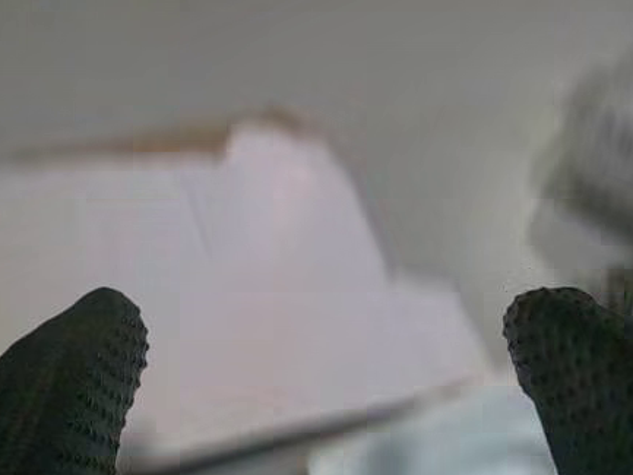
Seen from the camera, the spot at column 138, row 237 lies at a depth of 21.9 cm.
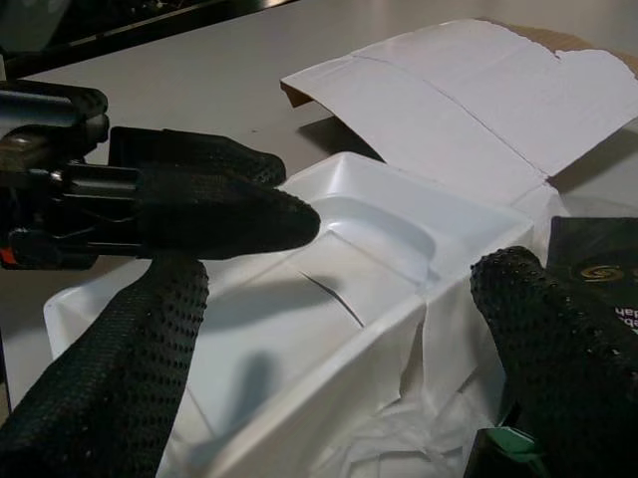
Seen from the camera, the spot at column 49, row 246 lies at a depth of 11.2 cm.
